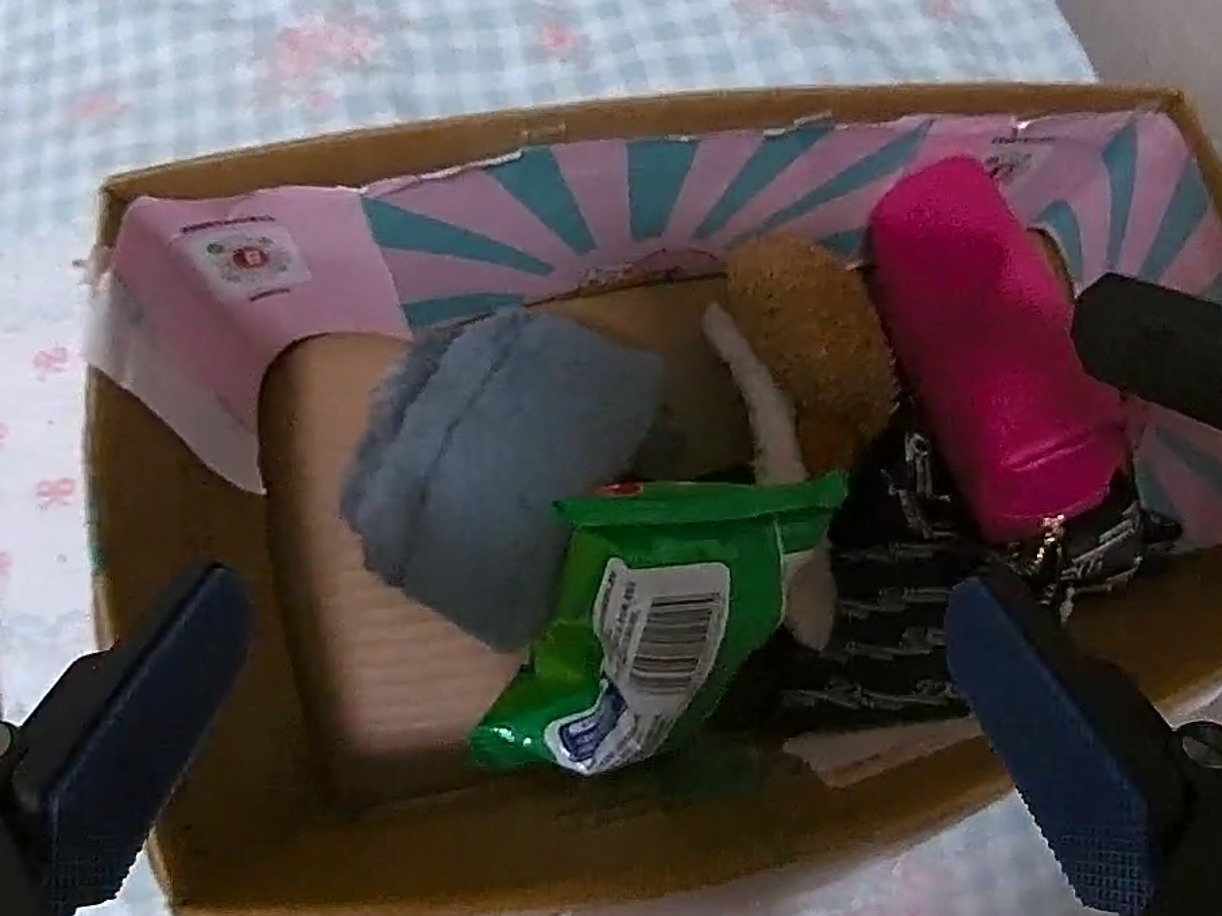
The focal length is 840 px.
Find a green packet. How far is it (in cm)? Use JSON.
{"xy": [671, 592], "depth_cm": 16.0}
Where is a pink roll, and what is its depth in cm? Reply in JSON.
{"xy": [978, 319], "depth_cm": 20.3}
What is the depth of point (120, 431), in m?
0.16
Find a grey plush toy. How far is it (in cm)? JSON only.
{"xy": [499, 416], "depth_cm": 18.5}
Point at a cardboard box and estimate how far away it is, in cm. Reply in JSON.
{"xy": [289, 830], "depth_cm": 18.1}
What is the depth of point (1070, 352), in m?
0.19
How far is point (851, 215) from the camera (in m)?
0.24
